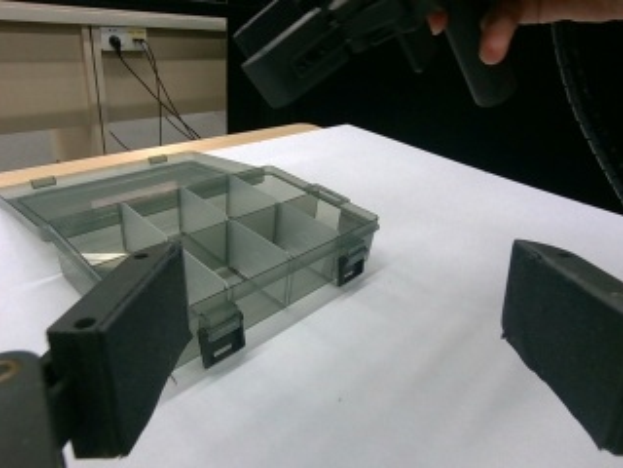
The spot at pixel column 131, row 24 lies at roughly 106.0 cm from the camera.
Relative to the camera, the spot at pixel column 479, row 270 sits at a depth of 36.0 cm.
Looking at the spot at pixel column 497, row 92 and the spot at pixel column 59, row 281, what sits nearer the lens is the spot at pixel column 497, row 92.
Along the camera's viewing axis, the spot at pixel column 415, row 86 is 102.1 cm out.
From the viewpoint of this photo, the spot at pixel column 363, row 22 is 16.3 cm away.
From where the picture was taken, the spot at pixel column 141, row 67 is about 114.0 cm away.
